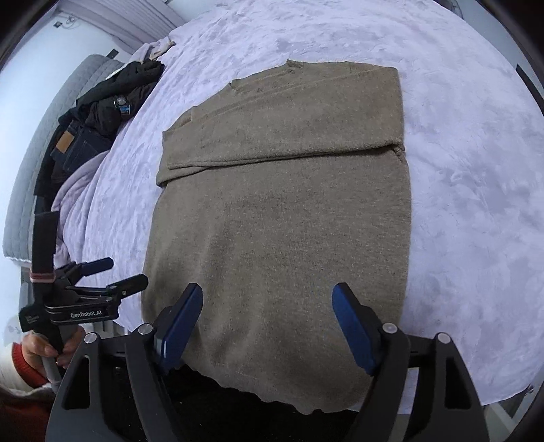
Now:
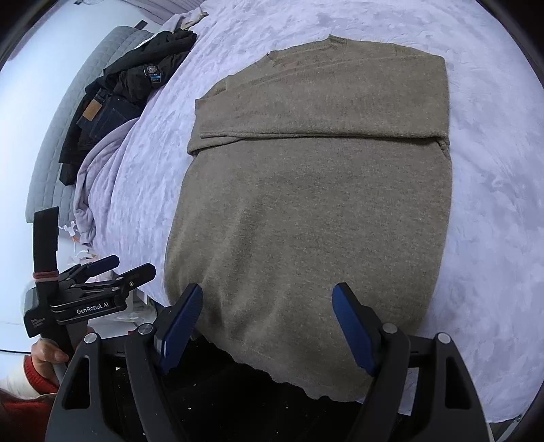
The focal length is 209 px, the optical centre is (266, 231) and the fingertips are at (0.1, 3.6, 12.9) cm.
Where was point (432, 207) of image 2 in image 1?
[393, 211]
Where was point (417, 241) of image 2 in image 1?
[382, 245]
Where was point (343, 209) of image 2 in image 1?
[306, 225]
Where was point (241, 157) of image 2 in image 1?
[208, 185]
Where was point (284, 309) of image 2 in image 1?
[260, 327]
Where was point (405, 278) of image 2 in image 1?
[375, 282]
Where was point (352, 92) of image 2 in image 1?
[308, 114]
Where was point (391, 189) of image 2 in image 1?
[351, 200]
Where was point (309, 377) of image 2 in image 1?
[297, 391]
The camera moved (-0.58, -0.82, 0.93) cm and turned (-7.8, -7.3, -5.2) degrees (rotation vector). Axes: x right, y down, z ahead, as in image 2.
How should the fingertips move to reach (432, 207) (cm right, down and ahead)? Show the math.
Match in image 1: (393, 211)
Lens distortion: too large to triangulate
Depth ≈ 14.8 cm
Right of the camera ≈ 15.4 cm
Down from the camera ≈ -2.2 cm
From the fingertips = (right, down, depth) - fingertips = (15.4, -2.2, 14.8) - (0.1, 3.6, 12.9) = (15.3, -5.8, 1.9) cm
Would closing now pinch that exact spot? no
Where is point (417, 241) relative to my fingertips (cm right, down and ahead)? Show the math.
Match in image 1: (382, 245)
Lens distortion: too large to triangulate
Depth ≈ 15.3 cm
Right of the camera ≈ 13.6 cm
Down from the camera ≈ 0.9 cm
From the fingertips = (right, down, depth) - fingertips = (13.6, 0.9, 15.3) - (0.1, 3.6, 12.9) = (13.5, -2.7, 2.4) cm
Would closing now pinch that exact spot? no
